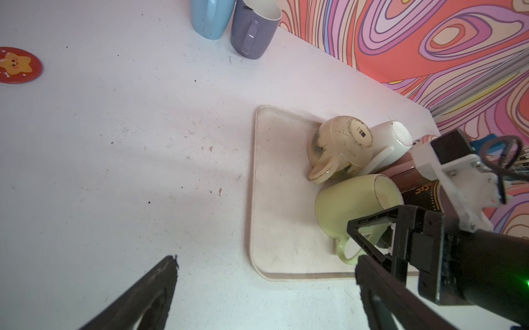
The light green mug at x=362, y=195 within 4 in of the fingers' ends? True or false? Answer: False
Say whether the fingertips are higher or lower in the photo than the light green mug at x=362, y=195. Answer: Lower
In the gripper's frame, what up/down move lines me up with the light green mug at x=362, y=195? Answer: Down 2.3 in
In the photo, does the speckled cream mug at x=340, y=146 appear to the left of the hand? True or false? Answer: False
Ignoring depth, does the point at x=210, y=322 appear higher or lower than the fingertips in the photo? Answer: Lower
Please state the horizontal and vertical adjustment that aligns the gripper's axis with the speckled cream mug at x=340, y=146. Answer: Right 4.7 in, down 0.8 in
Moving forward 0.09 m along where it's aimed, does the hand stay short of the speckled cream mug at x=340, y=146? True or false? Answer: True
